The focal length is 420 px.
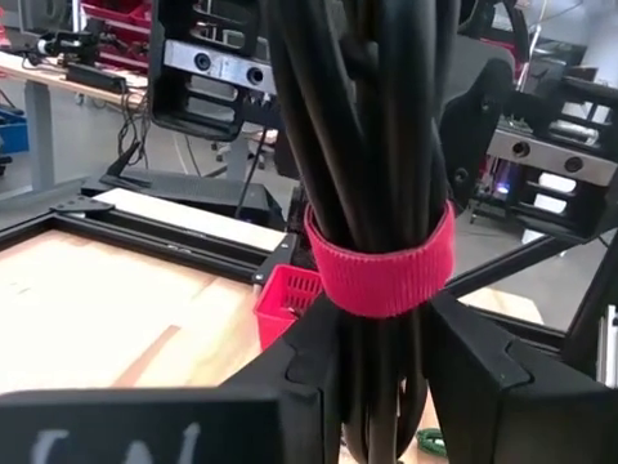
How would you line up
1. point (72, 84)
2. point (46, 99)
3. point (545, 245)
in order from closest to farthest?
point (545, 245) → point (72, 84) → point (46, 99)

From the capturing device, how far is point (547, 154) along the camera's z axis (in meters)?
0.149

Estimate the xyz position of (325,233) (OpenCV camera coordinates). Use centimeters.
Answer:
(0.3, 0.0, 8.1)

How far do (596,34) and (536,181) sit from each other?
14.389ft

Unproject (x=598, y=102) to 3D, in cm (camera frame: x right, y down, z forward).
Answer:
(10.7, -4.8, 14.5)

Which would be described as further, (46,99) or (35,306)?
(46,99)

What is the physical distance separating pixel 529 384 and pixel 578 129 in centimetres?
13.3

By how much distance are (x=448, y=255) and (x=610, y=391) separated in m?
0.044

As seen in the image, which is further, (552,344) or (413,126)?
(552,344)

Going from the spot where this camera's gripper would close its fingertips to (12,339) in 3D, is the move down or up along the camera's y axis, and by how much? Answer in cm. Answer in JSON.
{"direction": "down", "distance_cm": 8.2}

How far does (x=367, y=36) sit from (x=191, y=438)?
60 mm

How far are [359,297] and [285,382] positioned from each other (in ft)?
0.080

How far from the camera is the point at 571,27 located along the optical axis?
3.537m

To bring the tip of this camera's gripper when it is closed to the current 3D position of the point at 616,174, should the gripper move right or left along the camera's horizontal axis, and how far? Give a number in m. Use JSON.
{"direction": "right", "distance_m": 0.094}

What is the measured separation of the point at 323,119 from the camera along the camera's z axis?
6.8cm

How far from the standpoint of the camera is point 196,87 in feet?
0.563

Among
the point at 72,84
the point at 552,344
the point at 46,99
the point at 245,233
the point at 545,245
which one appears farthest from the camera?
the point at 46,99

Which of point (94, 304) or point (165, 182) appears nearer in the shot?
point (94, 304)

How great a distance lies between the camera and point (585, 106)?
0.493ft

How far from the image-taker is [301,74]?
65 millimetres

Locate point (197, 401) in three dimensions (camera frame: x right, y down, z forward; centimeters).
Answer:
(-0.9, 1.4, 3.6)

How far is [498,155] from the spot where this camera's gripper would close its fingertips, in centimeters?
8.4

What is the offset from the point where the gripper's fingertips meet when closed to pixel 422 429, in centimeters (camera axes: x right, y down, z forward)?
(8.5, 16.3, 26.7)

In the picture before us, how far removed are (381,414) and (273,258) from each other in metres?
0.503

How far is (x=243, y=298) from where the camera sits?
541mm

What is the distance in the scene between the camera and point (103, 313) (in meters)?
0.471

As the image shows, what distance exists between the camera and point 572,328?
0.494 metres
